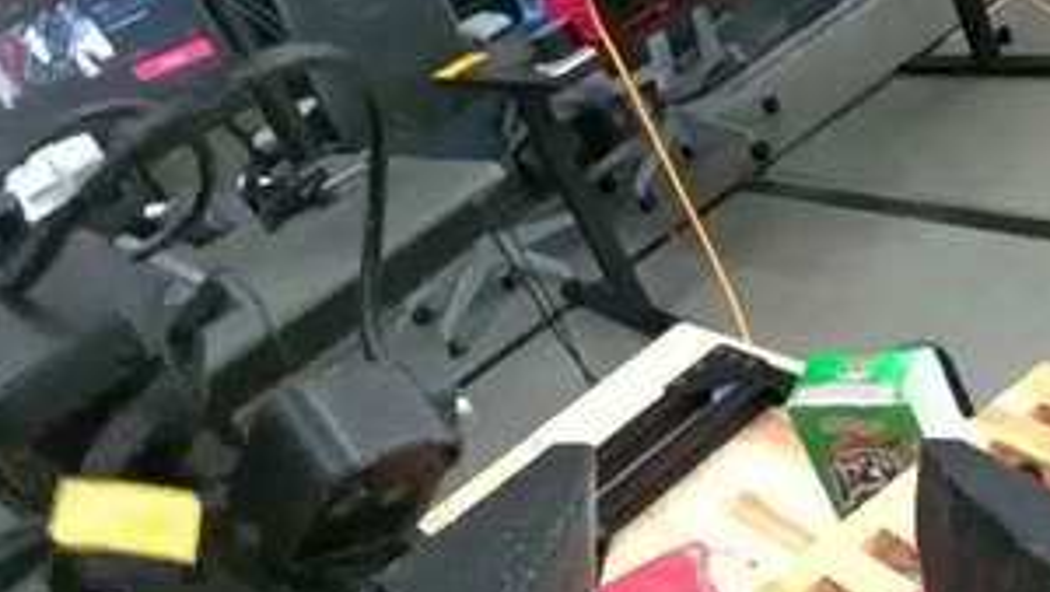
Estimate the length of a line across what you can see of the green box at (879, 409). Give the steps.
Physical size: about 8.1 cm
Endpoints: (807, 446), (947, 375)
Apparent size = sqrt((947 - 807)^2 + (446 - 375)^2) = 157 px
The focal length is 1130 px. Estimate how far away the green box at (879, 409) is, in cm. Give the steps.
Distance = focal length * physical size / apparent size = 1130 * 8.1 / 157 = 58.3 cm
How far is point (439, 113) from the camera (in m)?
3.327
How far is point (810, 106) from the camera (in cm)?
386.5
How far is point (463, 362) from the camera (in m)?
3.227
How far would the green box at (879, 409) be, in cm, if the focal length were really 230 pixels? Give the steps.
Distance = focal length * physical size / apparent size = 230 * 8.1 / 157 = 11.9 cm
